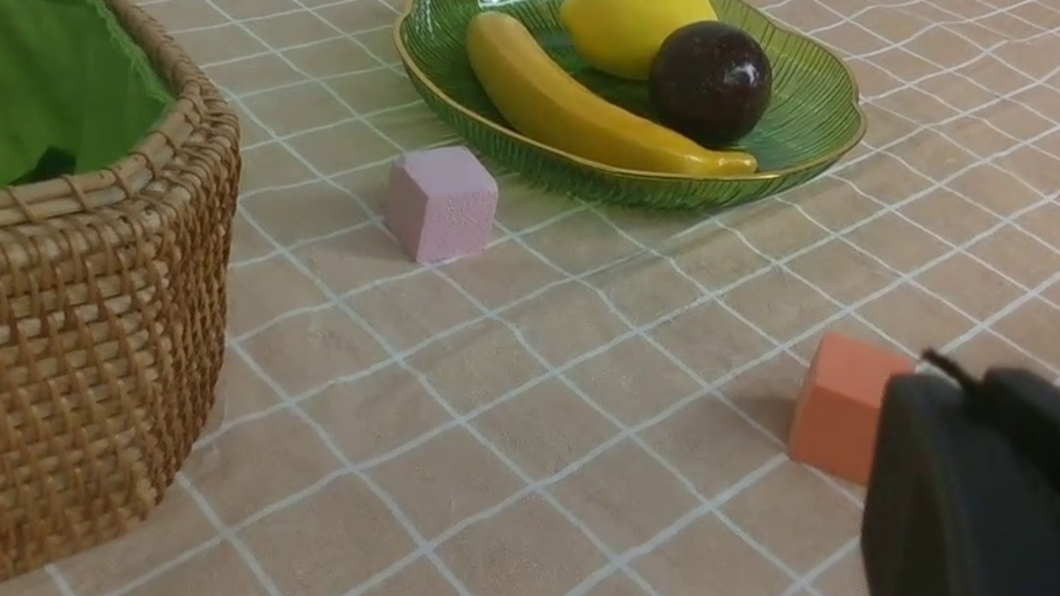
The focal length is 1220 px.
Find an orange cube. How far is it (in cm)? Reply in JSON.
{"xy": [838, 406], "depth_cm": 43.8}
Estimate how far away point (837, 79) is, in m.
0.658
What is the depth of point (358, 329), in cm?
48.4
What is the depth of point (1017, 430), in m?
0.102
